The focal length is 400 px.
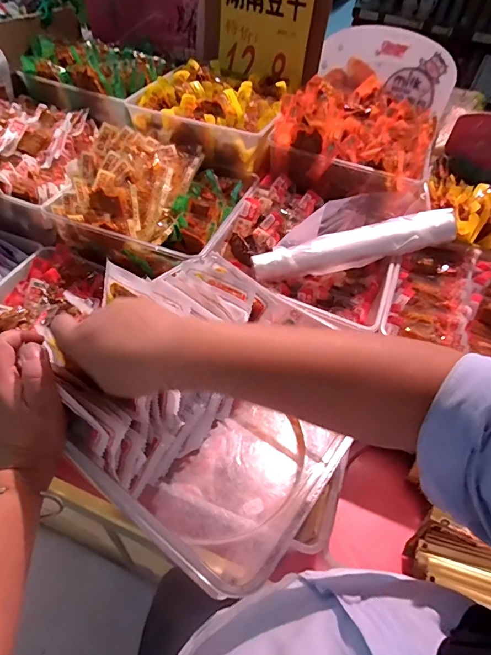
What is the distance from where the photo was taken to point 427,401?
236mm

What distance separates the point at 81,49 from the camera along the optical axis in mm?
910

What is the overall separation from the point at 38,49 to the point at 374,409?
3.565ft

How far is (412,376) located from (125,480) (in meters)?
0.290

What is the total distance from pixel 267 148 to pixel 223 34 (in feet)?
1.240

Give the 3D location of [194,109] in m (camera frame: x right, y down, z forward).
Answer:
(-0.103, -0.441, 0.815)

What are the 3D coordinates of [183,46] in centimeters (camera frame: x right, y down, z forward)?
(-15.2, -69.0, 98.9)

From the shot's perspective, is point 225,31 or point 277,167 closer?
point 277,167

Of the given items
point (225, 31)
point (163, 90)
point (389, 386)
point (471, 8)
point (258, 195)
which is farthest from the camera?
point (471, 8)

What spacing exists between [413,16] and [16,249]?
2.485 m

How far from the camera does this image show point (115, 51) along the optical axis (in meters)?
0.985

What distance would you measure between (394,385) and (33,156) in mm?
810

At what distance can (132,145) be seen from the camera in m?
0.739

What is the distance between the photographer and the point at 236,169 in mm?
834

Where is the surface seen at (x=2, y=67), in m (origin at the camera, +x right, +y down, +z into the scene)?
(-0.507, -0.543, 0.842)

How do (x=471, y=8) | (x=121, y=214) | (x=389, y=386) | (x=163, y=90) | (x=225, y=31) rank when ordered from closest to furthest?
1. (x=389, y=386)
2. (x=121, y=214)
3. (x=163, y=90)
4. (x=225, y=31)
5. (x=471, y=8)

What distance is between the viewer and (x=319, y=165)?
30.27 inches

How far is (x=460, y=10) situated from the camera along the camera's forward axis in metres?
2.146

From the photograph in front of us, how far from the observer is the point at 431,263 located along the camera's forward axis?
746 mm

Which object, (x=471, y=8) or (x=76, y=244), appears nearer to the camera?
(x=76, y=244)

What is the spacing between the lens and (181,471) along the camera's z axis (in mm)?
487

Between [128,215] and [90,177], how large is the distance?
0.376ft

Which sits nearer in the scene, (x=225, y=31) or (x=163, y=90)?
(x=163, y=90)
